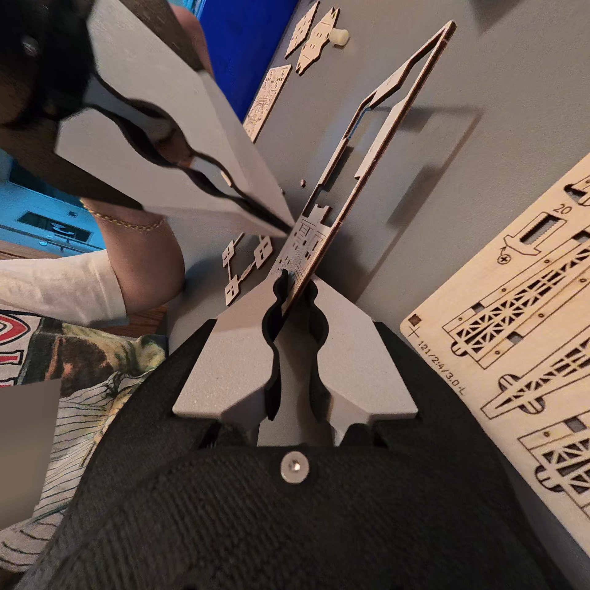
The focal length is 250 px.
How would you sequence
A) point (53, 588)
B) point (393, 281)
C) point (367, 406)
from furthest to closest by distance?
point (393, 281) → point (367, 406) → point (53, 588)

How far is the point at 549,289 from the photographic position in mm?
78

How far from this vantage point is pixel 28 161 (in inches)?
4.21

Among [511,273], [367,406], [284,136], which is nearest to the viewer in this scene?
[367,406]

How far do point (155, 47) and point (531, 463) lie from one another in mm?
183

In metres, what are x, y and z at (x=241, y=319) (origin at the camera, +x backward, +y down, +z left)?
(-0.094, 0.009, 0.020)

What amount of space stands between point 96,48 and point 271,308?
0.116m

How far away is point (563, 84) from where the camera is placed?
91 mm

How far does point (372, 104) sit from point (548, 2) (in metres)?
0.074

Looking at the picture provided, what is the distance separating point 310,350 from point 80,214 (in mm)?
5717

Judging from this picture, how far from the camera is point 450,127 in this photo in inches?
4.78

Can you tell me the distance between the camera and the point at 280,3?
0.354 m

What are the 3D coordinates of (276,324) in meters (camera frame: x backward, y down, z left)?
(-0.107, 0.013, 0.008)

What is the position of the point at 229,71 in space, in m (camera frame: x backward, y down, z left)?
(-0.370, -0.334, 0.098)

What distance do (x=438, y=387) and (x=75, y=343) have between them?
1.274 feet

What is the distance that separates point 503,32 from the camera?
114 millimetres

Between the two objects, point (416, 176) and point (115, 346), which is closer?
point (416, 176)

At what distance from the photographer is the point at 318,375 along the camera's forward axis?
0.239ft

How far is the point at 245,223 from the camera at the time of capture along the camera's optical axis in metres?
0.112

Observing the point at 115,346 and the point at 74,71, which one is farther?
the point at 115,346

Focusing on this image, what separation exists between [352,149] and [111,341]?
0.370m

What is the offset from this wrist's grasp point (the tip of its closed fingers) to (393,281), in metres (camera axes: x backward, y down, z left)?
(0.030, 0.008, -0.049)

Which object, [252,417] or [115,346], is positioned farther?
[115,346]

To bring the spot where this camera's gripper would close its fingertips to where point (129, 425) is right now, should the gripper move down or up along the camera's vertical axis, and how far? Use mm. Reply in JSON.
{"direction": "down", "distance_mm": 46}

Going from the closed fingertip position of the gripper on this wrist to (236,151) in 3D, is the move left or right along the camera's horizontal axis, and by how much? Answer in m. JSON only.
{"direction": "left", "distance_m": 0.023}

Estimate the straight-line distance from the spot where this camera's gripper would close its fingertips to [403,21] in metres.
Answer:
0.189

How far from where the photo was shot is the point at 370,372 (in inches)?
2.92
